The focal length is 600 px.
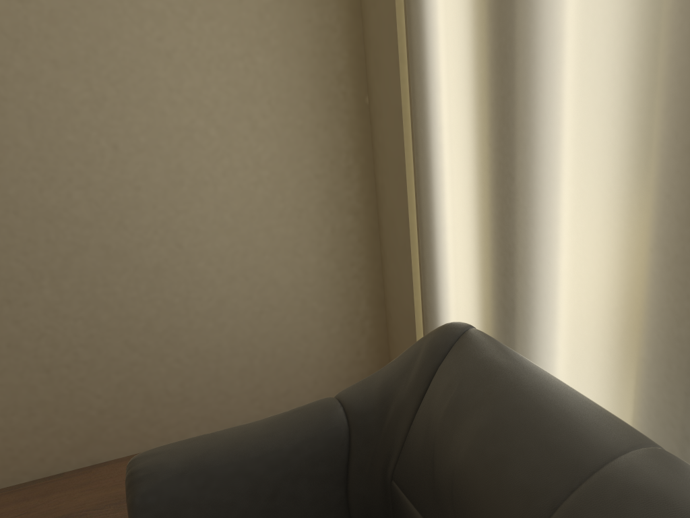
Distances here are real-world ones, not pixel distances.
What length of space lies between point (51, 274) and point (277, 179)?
0.92 metres

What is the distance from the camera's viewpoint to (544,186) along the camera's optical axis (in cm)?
134

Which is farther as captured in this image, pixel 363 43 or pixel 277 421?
pixel 363 43

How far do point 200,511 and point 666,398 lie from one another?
103 centimetres

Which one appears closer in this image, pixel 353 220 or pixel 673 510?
pixel 673 510

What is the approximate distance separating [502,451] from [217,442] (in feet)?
2.46

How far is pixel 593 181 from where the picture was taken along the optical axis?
1184 millimetres

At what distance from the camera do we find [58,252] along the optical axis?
2.21 metres

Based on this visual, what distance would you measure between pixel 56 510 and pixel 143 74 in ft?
5.41

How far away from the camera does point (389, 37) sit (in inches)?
81.6

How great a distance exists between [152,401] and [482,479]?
182 centimetres

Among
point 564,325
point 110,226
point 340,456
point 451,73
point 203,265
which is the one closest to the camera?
point 564,325

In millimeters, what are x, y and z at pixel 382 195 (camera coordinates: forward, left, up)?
(2448, -153, 261)

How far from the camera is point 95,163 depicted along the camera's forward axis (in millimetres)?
2163

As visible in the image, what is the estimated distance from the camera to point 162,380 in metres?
2.48

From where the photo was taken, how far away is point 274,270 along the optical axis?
8.16 feet

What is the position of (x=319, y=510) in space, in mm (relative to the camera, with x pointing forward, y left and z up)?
(1473, 62, -619)

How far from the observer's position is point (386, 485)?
141 cm

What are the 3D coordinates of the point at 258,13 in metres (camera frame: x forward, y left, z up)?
(2.18, 0.32, 0.90)

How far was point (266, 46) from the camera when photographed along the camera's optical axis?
222cm

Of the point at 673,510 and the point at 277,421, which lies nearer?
the point at 673,510

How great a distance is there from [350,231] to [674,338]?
1.60m

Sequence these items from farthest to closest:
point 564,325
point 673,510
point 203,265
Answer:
point 203,265, point 564,325, point 673,510
